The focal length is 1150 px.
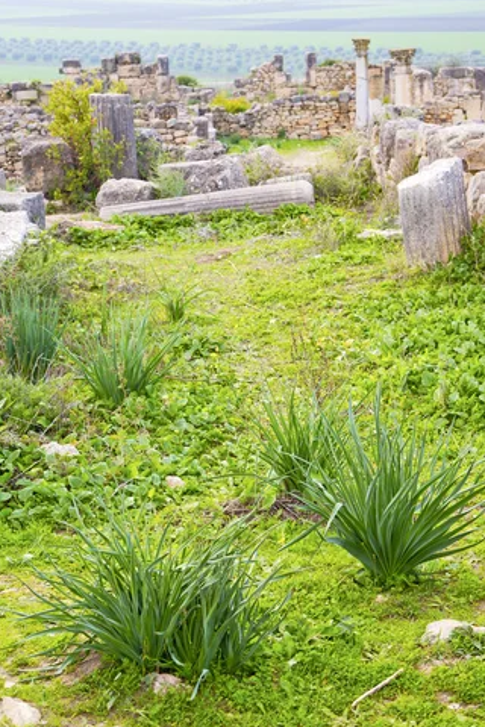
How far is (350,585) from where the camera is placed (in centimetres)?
450

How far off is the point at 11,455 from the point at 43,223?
7.34 m

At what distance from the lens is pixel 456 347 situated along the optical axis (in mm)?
7569

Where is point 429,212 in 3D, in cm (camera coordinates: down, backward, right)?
(-126, -958, 157)

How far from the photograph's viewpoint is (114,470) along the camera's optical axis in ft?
19.4

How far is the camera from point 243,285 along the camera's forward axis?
33.8ft

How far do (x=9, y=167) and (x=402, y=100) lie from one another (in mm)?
13629

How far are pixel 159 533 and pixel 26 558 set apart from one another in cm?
61

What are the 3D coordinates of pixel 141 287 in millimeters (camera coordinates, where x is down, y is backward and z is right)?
(-651, -9788, -857)

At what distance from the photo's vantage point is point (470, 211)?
996 centimetres

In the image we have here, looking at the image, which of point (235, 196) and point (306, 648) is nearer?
point (306, 648)

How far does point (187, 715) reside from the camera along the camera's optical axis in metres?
3.58

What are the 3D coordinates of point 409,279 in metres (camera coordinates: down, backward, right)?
(-0.71, -9.62, 1.40)

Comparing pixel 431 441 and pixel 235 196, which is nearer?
pixel 431 441

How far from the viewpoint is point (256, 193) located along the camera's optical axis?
13.9m

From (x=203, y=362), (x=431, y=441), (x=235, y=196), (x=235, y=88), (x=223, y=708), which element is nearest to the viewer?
(x=223, y=708)

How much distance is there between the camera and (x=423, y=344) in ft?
25.6

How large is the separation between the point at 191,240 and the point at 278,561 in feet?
28.3

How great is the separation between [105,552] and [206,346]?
458 centimetres

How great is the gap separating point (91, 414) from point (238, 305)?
311 centimetres

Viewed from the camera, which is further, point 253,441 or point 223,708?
point 253,441

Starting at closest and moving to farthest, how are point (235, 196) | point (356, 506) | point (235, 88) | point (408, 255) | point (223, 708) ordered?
point (223, 708) → point (356, 506) → point (408, 255) → point (235, 196) → point (235, 88)

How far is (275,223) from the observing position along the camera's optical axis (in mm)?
13201
